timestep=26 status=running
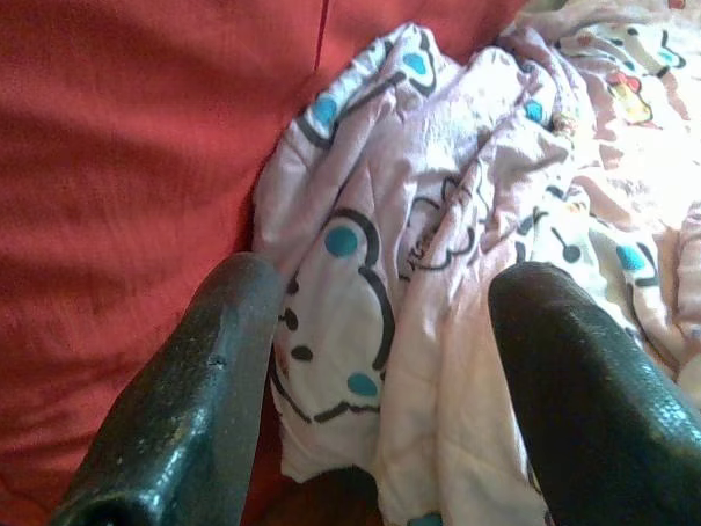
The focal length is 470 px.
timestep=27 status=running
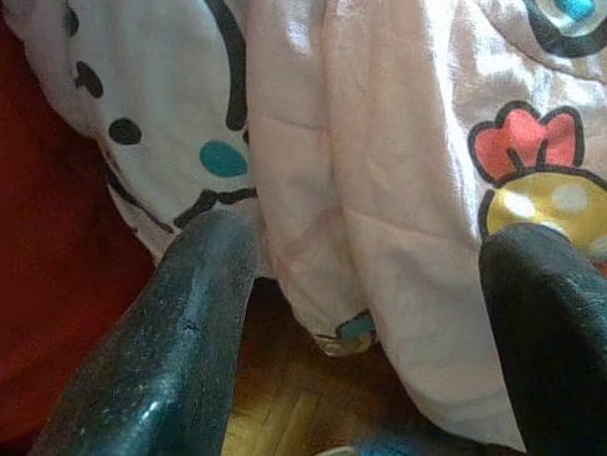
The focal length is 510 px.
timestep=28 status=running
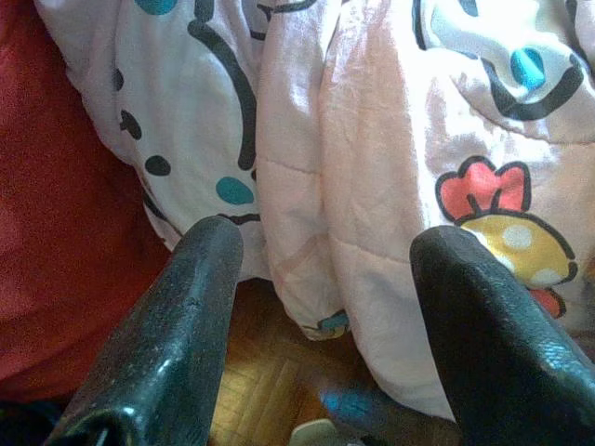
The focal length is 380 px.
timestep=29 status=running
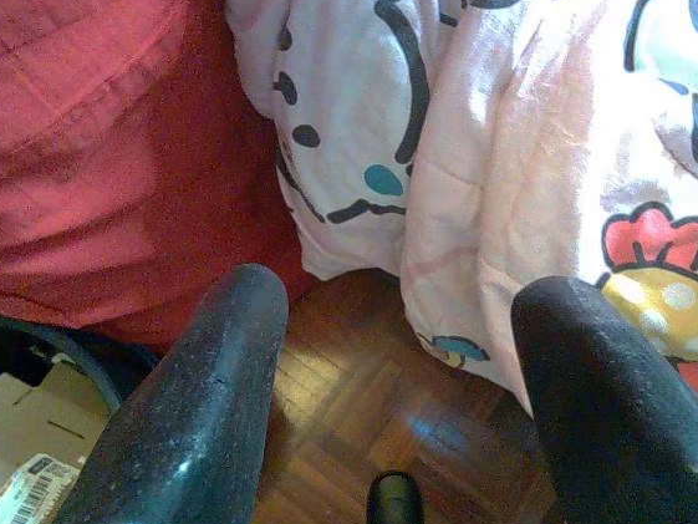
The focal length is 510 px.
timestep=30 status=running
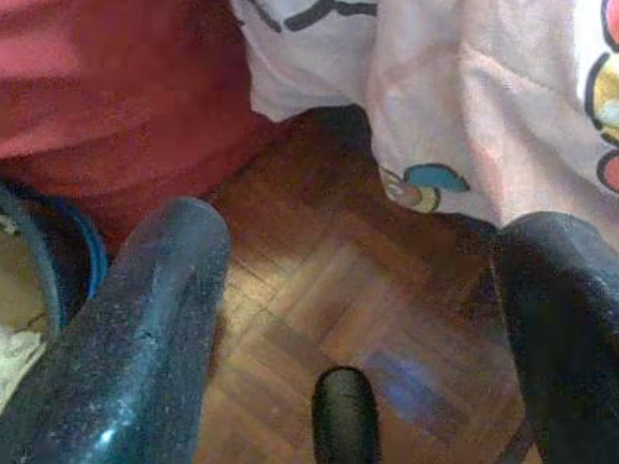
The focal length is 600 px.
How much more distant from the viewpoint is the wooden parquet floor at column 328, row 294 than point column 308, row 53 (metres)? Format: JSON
{"answer_m": 0.282}
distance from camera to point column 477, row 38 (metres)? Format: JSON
{"answer_m": 0.296}
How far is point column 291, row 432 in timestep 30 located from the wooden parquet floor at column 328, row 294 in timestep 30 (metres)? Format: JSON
{"answer_m": 0.156}
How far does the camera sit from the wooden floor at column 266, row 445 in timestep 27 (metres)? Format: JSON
{"answer_m": 0.578}
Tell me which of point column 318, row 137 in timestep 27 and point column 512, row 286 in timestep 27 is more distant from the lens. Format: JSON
{"answer": "point column 318, row 137 in timestep 27"}
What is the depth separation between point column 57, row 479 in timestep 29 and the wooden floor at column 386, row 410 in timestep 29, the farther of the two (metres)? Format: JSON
{"answer_m": 0.146}
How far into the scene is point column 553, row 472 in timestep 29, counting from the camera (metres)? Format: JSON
{"answer_m": 0.084}
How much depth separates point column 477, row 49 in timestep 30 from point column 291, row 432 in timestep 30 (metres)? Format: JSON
{"answer_m": 0.357}
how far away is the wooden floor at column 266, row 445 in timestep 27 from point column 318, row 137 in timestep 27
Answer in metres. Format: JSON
{"answer_m": 0.447}
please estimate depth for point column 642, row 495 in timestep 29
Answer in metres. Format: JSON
{"answer_m": 0.060}
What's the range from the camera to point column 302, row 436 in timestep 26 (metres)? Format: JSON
{"answer_m": 0.466}
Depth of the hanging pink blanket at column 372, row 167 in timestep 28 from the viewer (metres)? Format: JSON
{"answer_m": 0.205}
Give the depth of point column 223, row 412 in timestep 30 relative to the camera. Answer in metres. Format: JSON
{"answer_m": 0.664}
